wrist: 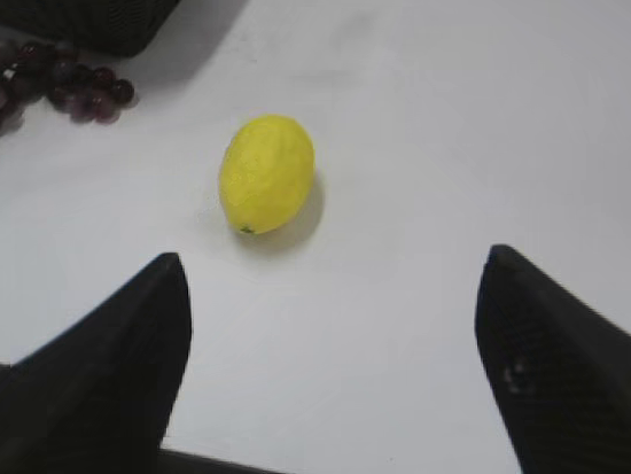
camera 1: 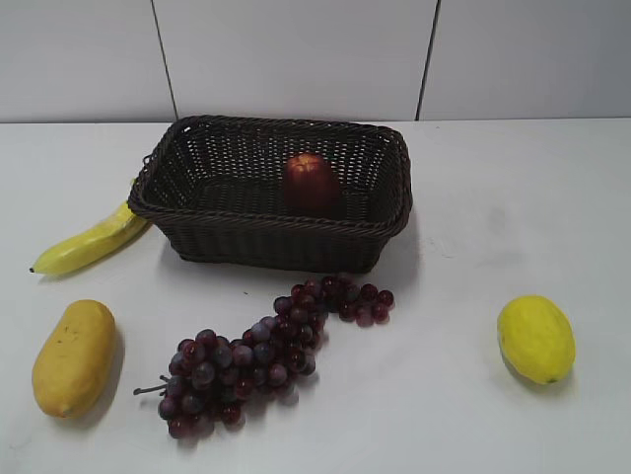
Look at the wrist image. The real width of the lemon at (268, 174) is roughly 0.058 metres.
